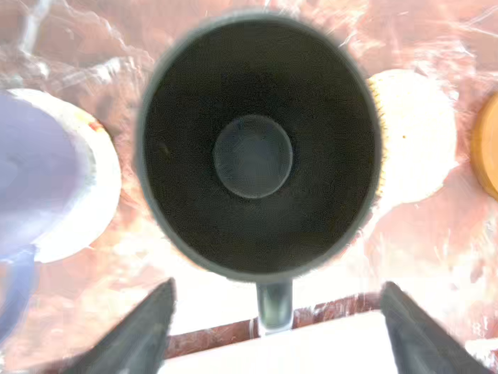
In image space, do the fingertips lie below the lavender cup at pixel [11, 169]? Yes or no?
yes
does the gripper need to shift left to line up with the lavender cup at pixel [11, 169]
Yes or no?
yes
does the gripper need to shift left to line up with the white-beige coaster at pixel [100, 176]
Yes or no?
yes
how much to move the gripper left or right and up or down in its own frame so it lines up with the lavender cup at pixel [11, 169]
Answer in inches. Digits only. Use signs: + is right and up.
(-4.3, 1.6)
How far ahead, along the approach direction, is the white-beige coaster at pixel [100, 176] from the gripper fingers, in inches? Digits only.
3.3
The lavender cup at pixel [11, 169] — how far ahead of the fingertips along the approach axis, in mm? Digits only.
26
